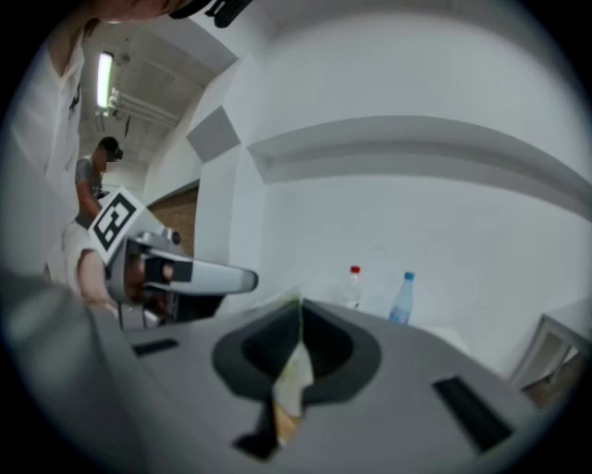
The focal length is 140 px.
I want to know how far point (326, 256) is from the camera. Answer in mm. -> 570 millimetres
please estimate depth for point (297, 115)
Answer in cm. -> 45.0 centimetres
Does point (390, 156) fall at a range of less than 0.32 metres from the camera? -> No
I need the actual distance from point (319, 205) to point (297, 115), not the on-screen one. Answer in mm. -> 382 millimetres
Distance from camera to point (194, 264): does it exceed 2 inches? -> Yes
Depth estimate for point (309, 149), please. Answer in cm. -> 59.6 centimetres
